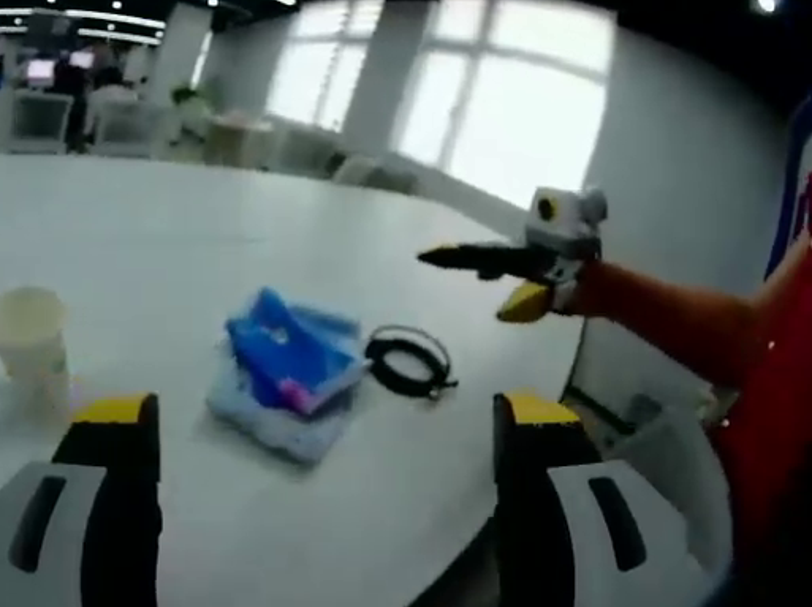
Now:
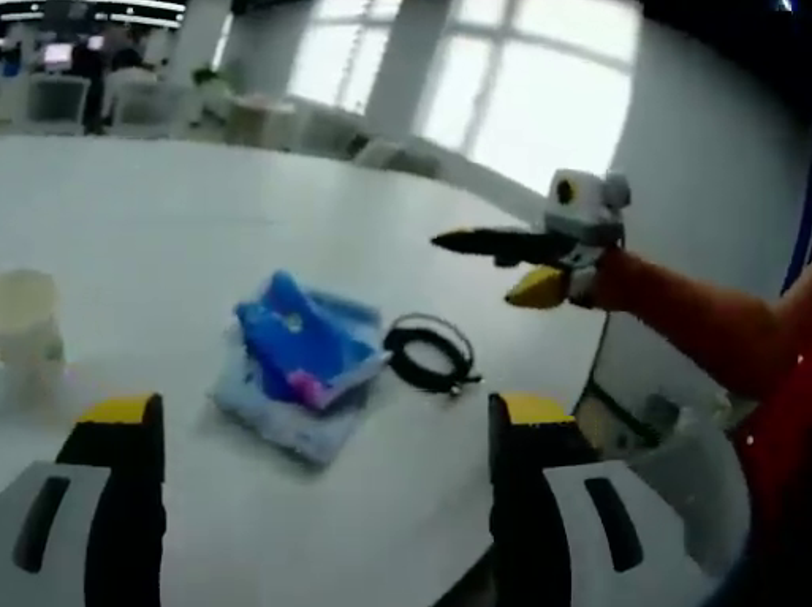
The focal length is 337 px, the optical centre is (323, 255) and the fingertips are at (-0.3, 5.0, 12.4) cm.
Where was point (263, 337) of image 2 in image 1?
[252, 349]
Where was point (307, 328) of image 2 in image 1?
[293, 340]
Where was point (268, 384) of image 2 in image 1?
[259, 392]
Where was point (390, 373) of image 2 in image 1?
[371, 380]
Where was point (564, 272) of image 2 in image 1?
[549, 288]
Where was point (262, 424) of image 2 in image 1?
[256, 428]
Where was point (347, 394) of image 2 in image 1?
[332, 399]
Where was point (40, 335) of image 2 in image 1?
[48, 351]
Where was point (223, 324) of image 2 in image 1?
[214, 339]
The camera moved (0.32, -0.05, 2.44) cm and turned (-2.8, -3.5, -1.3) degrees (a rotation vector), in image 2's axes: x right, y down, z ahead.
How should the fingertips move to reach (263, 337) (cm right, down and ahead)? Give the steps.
Match in image 1: (252, 349)
Lens distortion: small
Without the rotation = (252, 349) rotated by (2.8, 3.5, 1.3) degrees = (272, 329)
Disparity in x = 272 - 263 = 9 px, too small to triangulate
Depth by eye ≈ 29.5 cm
Right of the camera ≈ -5.4 cm
Down from the camera ≈ 7.4 cm
Offset = (right, down, depth) - fingertips = (-5.4, 7.4, 29.5) - (-0.3, 5.0, 12.4) = (-5.1, 2.4, 17.1) cm
Would the fingertips close on that exact spot? no
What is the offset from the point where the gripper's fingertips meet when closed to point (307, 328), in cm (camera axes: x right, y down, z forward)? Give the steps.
Match in image 1: (293, 340)
Lens distortion: small
Without the rotation = (293, 340) rotated by (2.8, 3.5, 1.3) degrees = (312, 322)
Disparity in y = 322 - 328 = -6 px, too small to triangulate
Depth by eye ≈ 30.1 cm
Right of the camera = (x - centre x) · depth / focal length = (307 - 323) · 30.1 / 337 = -1.4 cm
Down from the camera = (y - centre y) · depth / focal length = (328 - 255) · 30.1 / 337 = 6.5 cm
Offset = (right, down, depth) - fingertips = (-1.4, 6.5, 30.1) - (-0.3, 5.0, 12.4) = (-1.1, 1.5, 17.7) cm
Would the fingertips close on that exact spot? no
